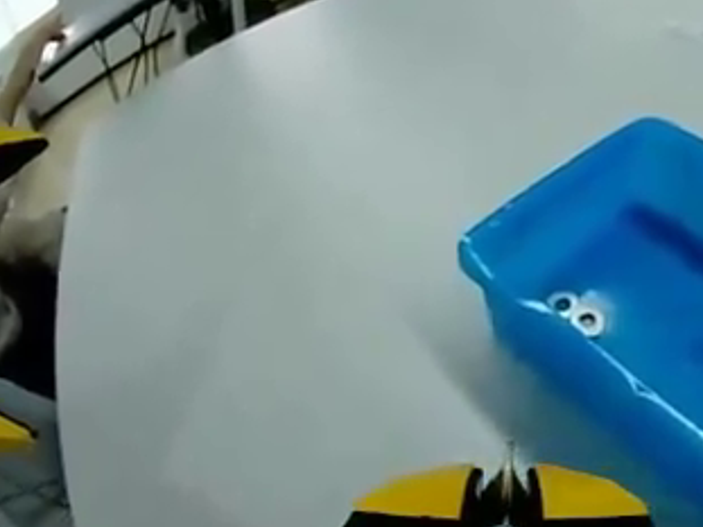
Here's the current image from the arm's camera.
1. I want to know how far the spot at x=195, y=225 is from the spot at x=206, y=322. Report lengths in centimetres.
Roughly 9.2 centimetres
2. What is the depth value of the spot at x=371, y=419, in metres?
Roughly 0.193 metres
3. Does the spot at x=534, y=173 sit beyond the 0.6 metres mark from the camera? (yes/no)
No
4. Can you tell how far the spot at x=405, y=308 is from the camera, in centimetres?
Roughly 22.4 centimetres
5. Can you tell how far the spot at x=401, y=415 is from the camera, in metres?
Roughly 0.190 metres
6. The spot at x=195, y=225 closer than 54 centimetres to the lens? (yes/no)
Yes
